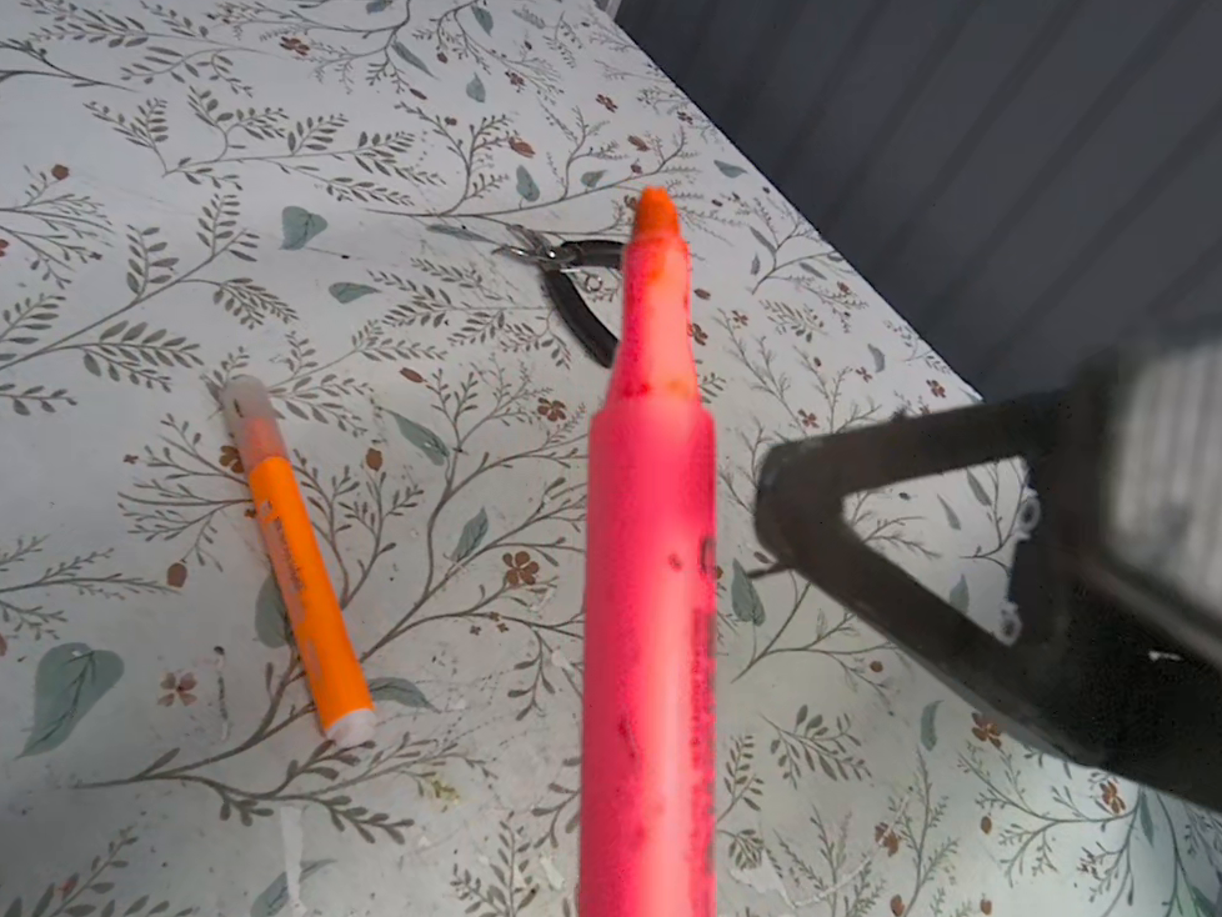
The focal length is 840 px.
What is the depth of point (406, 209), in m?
0.417
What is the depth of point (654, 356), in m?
0.096
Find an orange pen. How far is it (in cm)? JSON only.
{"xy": [332, 670], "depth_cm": 25.7}
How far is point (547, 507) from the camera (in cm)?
35.1
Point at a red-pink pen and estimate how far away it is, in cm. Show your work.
Location: (650, 576)
Edge pixels: (582, 755), (712, 756)
Span in pixels = √((712 - 582)² + (756 - 755)²) = 130 px
Actual span ≈ 1.4 cm
Depth = focal length × actual span / span in pixels = 840 × 1.4 / 130 = 9.0 cm
